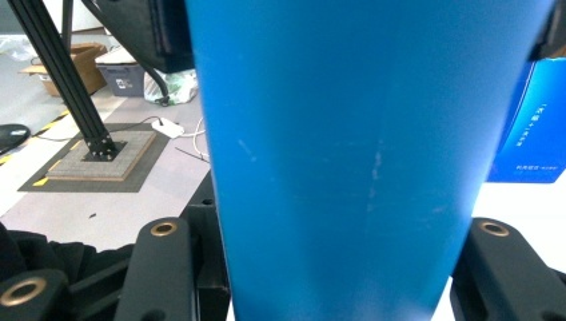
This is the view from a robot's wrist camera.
the point at (291, 26) depth estimate	0.035 m
the point at (445, 138) / the point at (474, 16) distance	0.016 m
depth difference (the point at (99, 125) farther than the point at (433, 111))	1.459 m
Euclidean the point at (192, 228)–the point at (128, 94)	2.451 m
depth reading for the point at (445, 138)	0.042 m
closest to lens, the point at (128, 94) or the point at (192, 228)	The point at (192, 228)
